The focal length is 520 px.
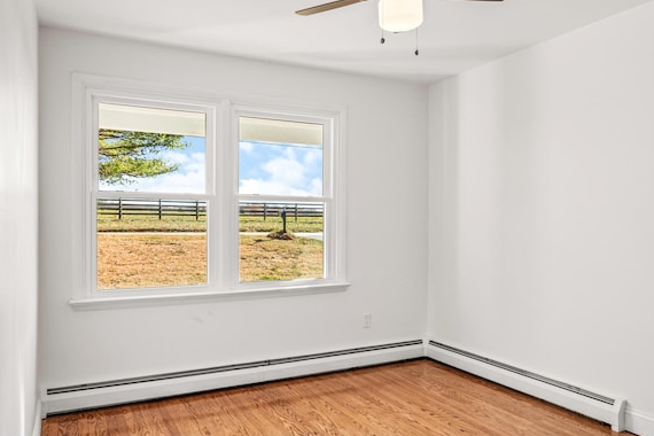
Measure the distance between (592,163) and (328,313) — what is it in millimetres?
2256

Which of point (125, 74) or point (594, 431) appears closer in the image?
point (594, 431)

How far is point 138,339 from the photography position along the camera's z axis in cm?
358

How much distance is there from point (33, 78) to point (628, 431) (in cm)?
390

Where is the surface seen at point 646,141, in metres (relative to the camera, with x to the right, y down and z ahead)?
(1.83, -0.44, 2.94)

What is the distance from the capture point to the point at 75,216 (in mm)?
3421

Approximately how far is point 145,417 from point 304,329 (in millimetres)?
1358

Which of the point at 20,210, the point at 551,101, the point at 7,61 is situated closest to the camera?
the point at 7,61

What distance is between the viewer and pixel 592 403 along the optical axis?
10.5ft

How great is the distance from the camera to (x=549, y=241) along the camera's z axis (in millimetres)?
3545

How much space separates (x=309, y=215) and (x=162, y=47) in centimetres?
168

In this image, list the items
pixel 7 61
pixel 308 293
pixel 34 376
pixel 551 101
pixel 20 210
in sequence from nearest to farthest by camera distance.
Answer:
pixel 7 61, pixel 20 210, pixel 34 376, pixel 551 101, pixel 308 293

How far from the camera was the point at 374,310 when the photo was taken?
448 centimetres

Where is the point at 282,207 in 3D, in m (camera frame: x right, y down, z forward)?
(-0.36, -0.09, 4.20)

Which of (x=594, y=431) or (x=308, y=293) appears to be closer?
(x=594, y=431)

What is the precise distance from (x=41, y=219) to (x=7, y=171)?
1.95 m

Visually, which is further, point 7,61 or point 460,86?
point 460,86

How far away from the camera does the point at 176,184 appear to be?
3807 millimetres

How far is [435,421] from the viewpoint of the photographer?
3180 mm

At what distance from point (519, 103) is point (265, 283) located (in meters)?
2.35

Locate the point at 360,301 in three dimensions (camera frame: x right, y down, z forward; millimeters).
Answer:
(289, 710, 4413)

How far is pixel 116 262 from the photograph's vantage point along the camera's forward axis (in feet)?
11.9

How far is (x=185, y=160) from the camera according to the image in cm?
385
